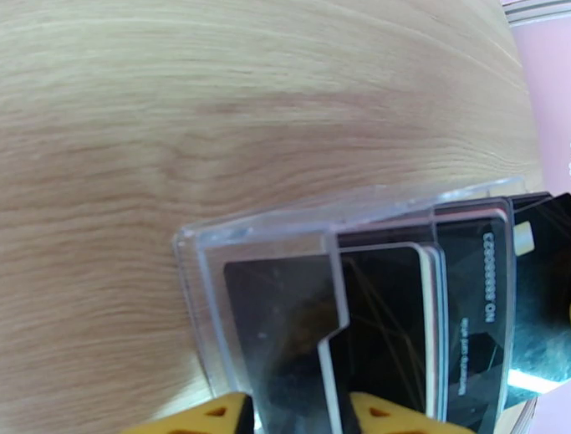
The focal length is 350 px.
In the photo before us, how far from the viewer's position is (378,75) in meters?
0.159

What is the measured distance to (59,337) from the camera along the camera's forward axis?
7.4 centimetres

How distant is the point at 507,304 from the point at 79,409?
0.128 m

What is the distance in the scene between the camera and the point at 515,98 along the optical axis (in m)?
0.339

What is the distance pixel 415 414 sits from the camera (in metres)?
0.071

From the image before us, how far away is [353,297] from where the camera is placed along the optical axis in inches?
3.24

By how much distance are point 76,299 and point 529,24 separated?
72.5cm

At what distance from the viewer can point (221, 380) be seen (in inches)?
4.02

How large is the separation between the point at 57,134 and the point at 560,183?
26.16 inches

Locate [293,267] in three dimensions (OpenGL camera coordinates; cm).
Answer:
(0.2, -1.2, -8.6)

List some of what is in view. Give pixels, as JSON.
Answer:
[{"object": "clear stand", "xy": [205, 249]}]

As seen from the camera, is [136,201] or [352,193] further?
[352,193]

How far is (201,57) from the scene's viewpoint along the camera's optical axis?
0.103m

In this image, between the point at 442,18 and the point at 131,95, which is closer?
the point at 131,95

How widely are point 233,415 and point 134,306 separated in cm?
4.0

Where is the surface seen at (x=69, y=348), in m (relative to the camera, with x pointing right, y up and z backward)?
(-0.059, -0.035, -0.076)

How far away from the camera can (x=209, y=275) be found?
101mm

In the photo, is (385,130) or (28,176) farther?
(385,130)
